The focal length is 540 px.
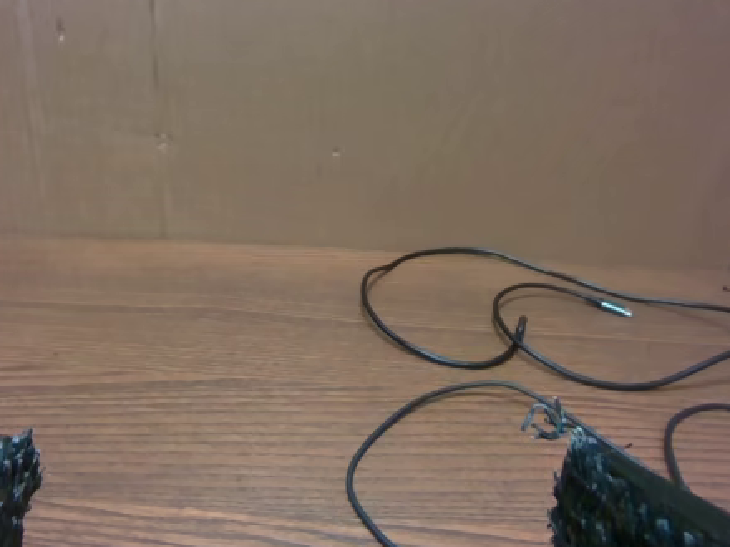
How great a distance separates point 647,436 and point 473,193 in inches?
12.27

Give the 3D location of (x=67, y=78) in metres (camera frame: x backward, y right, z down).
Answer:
(-0.531, -0.314, -0.207)

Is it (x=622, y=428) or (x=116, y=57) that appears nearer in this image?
(x=622, y=428)

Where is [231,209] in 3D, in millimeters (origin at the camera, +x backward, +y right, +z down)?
(-605, -154, -74)

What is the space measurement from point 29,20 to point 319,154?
12.89 inches

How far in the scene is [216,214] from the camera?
0.61 metres

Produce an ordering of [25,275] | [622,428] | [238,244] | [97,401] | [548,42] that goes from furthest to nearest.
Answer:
[238,244]
[548,42]
[25,275]
[622,428]
[97,401]

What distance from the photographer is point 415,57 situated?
551 millimetres

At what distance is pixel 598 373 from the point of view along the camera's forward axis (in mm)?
455

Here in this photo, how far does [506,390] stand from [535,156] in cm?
29.1

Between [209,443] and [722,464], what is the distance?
331 millimetres

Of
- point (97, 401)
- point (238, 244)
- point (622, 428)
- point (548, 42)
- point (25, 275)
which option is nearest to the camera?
point (97, 401)

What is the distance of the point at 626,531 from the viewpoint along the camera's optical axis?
0.08m

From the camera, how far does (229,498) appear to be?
0.30 meters

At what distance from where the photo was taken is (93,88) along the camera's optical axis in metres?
0.54

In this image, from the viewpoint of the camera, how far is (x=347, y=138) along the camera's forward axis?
0.58m

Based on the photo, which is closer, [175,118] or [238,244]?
[175,118]

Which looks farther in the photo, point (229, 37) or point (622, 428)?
point (229, 37)

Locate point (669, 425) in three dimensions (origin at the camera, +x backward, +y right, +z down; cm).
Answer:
(-40.5, 21.2, 10.7)

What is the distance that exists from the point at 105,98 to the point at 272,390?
0.38m

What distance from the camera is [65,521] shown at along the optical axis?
0.27 metres

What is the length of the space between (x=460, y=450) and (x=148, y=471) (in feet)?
0.65

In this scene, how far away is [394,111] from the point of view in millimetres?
572
